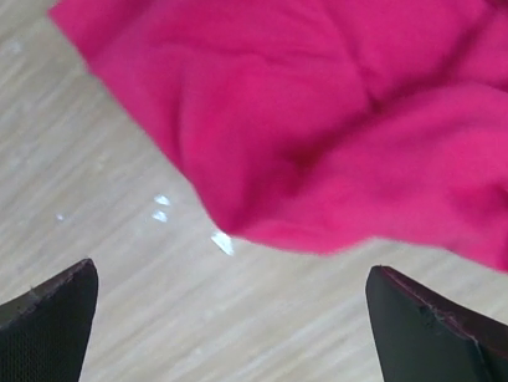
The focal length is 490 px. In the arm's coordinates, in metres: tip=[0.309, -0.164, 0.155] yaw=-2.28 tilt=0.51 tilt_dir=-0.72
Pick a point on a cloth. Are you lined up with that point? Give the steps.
Cloth: at (335, 69)
Where the gripper would land: (236, 169)
Gap right in the image ≈ 0.050 m
Gap up in the image ≈ 0.049 m
Image right, in the arm's axes = (cos(yaw), sin(yaw)) = (cos(-2.28), sin(-2.28)) = (-0.651, -0.759)
Image up, in the arm's axes = (-sin(yaw), cos(yaw)) = (0.759, -0.651)
Move = gap right * image right + gap up * image up = 0.050 * (-0.651, -0.759) + 0.049 * (0.759, -0.651) = (0.005, -0.070) m
New position = tip + move = (0.309, -0.164) + (0.005, -0.070) = (0.314, -0.234) m
Distance to move = sqrt(0.005^2 + (-0.070)^2) = 0.070 m
Lined up (within 0.02 m)? 0.070 >= 0.02, so no
